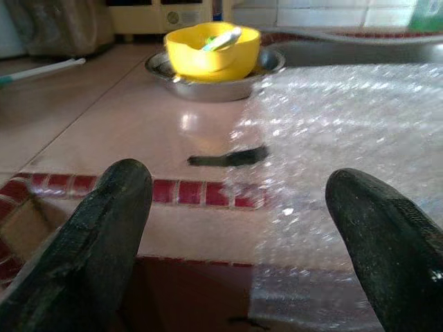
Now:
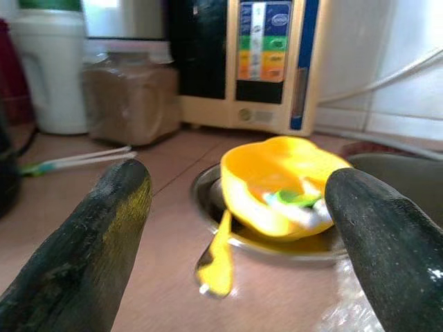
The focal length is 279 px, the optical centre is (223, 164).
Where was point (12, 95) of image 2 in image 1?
out of view
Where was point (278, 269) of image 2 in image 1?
[219, 103]
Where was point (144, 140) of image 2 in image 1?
[87, 49]
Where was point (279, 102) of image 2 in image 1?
[201, 2]
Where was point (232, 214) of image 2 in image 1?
[180, 74]
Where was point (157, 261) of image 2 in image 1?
[134, 114]
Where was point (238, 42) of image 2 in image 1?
out of view
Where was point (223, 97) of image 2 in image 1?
[151, 3]
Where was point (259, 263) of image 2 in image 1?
[206, 103]
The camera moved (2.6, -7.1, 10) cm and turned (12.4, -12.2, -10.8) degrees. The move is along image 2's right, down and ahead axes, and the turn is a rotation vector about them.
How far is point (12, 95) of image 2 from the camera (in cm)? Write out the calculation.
Match in image 1: out of view, so can't triangulate
Depth ≈ 46.1 cm
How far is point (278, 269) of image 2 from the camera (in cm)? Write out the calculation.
Match in image 1: (219, 103)
Lens distortion: small
With the camera's turn undone = (219, 103) rotated by (-12.4, 12.2, 10.8) degrees = (284, 169)
Shift in y = 169 − 269 = -100 px
Pixels from centre = 169 − 164 = 5 px
Depth = (focal length × move down − pixels from centre × move ahead) ÷ shift = (279 × (-7.1) − 5 × 10) ÷ (-100) = (-1980.9 − 50) ÷ (-100) = -2030.9 ÷ (-100) = 20.3 cm
